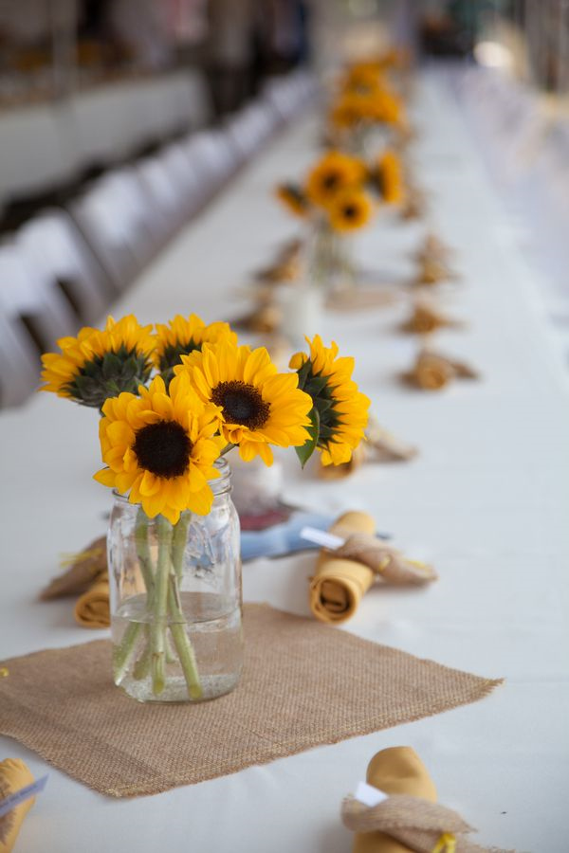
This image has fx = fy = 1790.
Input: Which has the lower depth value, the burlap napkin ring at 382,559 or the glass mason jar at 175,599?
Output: the glass mason jar
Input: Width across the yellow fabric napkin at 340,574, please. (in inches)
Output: 1.9 in
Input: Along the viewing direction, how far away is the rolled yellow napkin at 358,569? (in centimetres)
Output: 150.7 cm
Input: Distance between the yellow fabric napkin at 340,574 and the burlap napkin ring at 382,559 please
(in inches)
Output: 1.9 in
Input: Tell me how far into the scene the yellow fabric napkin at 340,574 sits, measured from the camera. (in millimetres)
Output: 1483 mm
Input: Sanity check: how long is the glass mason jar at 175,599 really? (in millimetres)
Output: 181 mm
